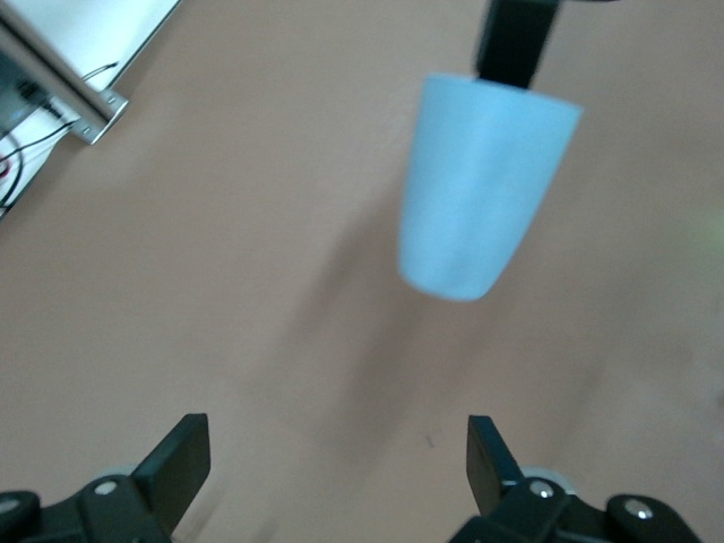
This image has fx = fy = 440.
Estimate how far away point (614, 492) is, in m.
0.628
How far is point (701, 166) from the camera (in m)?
0.706
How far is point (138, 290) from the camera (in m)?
0.613
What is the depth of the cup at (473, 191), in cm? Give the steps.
Physical size ≈ 10.2 cm
Opposite edges: (407, 175), (537, 207)
Apparent size = √((537 - 407)² + (207 - 175)²) = 134 px
Depth = focal length × physical size / apparent size = 440 × 10.2 / 134 = 33.5 cm
